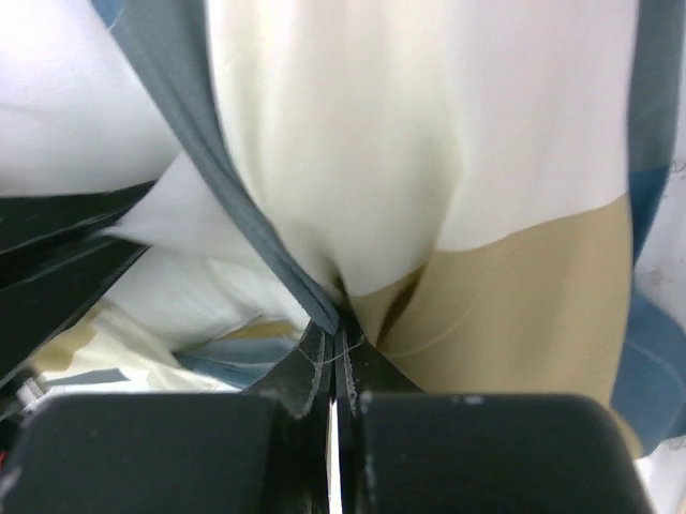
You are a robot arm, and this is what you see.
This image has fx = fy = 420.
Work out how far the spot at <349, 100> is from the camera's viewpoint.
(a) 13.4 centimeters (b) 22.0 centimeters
a
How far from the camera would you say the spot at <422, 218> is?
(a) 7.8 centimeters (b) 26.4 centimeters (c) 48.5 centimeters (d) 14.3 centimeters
d
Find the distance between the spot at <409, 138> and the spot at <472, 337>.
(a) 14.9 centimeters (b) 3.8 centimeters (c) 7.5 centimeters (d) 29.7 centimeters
c
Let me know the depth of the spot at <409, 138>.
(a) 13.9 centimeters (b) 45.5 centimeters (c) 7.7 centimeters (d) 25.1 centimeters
a
